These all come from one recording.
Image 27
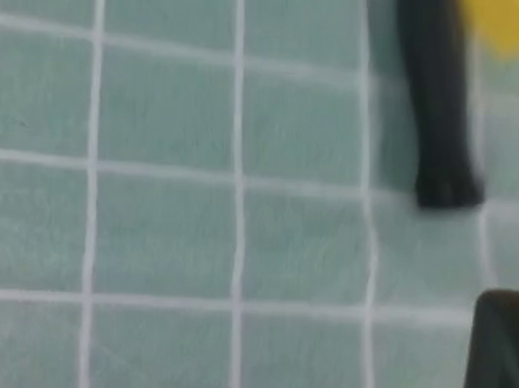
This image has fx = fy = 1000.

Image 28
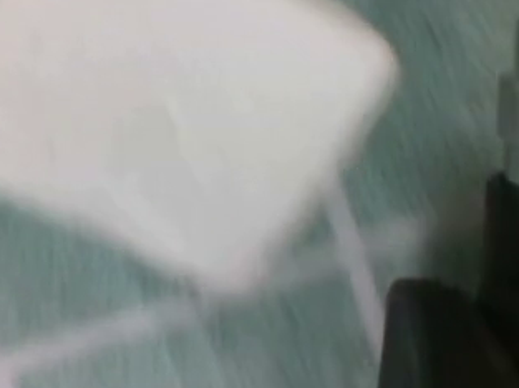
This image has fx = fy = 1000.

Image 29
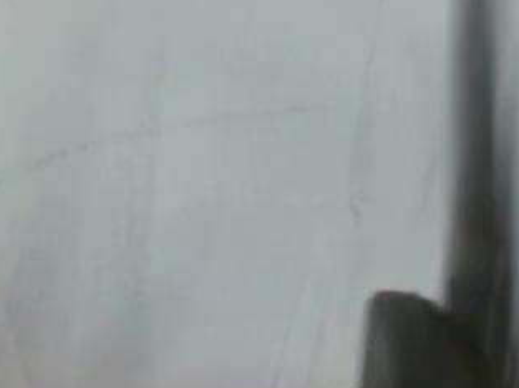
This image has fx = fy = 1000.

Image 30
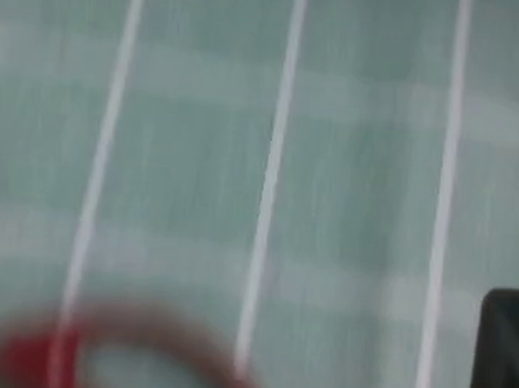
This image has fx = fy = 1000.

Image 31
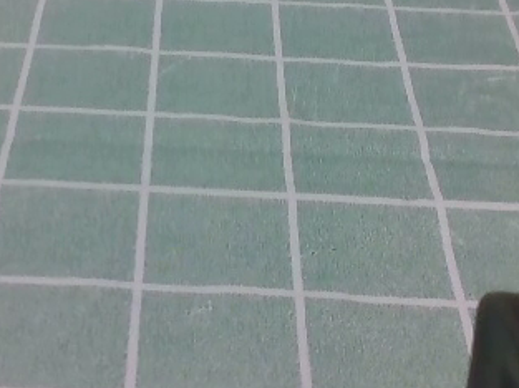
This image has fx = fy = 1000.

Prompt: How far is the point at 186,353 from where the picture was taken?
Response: Close to 29.5 centimeters.

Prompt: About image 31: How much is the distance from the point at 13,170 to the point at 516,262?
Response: Around 17.1 centimeters, point to point.

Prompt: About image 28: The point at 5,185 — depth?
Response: Depth: 9.2 centimeters.

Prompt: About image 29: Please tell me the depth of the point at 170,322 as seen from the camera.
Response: About 21.2 centimeters from the camera.

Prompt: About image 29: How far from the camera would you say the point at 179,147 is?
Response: The camera is 19.5 centimeters from the point at 179,147.

